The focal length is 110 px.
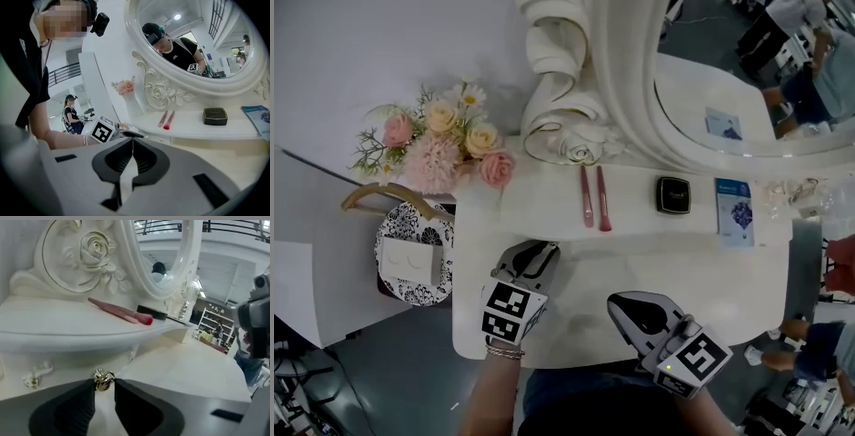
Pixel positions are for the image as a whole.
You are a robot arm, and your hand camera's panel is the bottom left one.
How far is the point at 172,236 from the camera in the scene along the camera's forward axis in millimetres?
2615

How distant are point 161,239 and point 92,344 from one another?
151.02 inches

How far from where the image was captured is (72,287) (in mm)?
164

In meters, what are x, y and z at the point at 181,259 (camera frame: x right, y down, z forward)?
(0.242, -0.325, 0.510)

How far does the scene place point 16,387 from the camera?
0.180ft

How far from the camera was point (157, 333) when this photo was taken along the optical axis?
0.613 ft

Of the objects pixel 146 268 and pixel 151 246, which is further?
pixel 151 246

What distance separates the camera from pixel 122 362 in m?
0.15

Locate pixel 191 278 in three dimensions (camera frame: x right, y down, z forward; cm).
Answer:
(31.0, -25.7, 57.7)

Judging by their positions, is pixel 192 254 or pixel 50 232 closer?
pixel 50 232

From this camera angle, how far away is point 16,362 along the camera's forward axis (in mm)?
50

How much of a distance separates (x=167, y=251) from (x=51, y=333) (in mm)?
3734

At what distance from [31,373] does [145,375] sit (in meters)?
0.20

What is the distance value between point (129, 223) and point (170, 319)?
309 mm

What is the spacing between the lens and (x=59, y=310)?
0.11 m

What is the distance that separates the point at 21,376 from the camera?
55 millimetres

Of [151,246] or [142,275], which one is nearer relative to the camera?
[142,275]

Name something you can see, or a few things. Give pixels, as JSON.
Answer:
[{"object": "knob", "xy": [104, 378]}]
